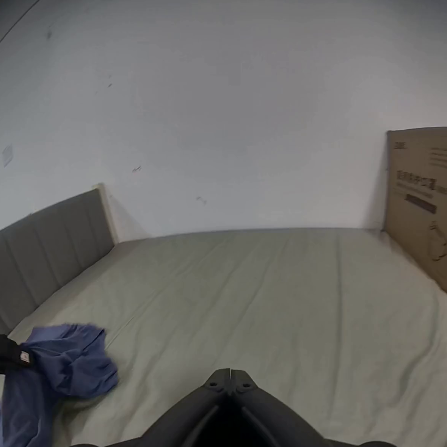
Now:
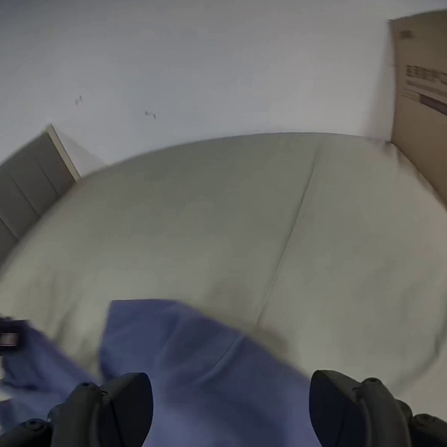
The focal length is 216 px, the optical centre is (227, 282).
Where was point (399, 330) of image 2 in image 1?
[409, 336]
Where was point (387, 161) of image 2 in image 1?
[382, 246]
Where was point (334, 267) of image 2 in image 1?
[369, 312]
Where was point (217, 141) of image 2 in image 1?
[257, 232]
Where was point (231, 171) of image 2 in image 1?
[283, 257]
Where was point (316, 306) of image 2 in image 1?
[367, 330]
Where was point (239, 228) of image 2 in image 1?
[308, 295]
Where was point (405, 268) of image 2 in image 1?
[405, 309]
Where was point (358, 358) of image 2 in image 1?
[394, 350]
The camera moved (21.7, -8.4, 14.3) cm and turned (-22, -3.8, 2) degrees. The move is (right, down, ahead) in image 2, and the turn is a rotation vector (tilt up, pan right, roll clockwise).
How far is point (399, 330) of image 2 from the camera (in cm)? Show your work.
Same point in image 1: (409, 336)
Lens distortion: too large to triangulate
Depth ≈ 18.8 cm
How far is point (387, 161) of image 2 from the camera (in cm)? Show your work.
Same point in image 1: (382, 246)
Lens distortion: too large to triangulate
Depth ≈ 41.6 cm
